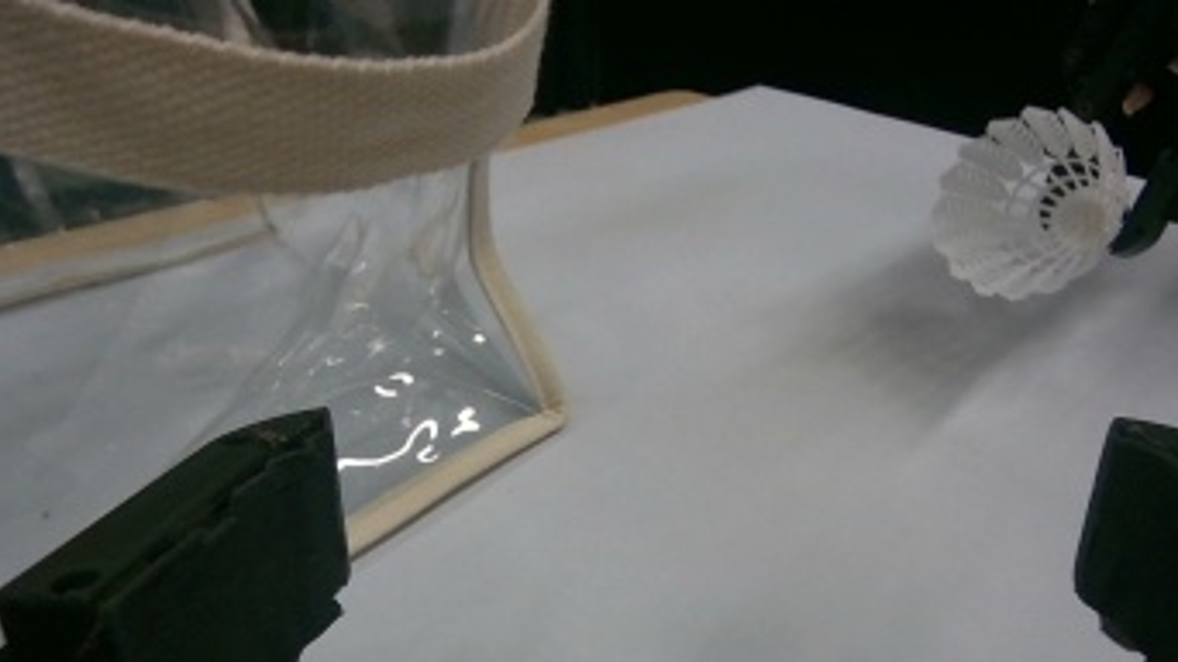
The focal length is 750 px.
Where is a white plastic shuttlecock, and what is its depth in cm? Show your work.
Location: (1035, 201)
Edges: (960, 156), (1103, 252)
Span in the image = √((1103 - 960)² + (252 - 156)²) = 172 px
Actual span ≈ 6.5 cm
Depth = focal length × actual span / span in the image = 750 × 6.5 / 172 = 28.3 cm
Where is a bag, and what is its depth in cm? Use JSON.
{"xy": [208, 256], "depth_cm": 37.5}
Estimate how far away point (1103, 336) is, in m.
0.357
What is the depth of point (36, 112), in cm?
10.6
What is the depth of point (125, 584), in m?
0.058
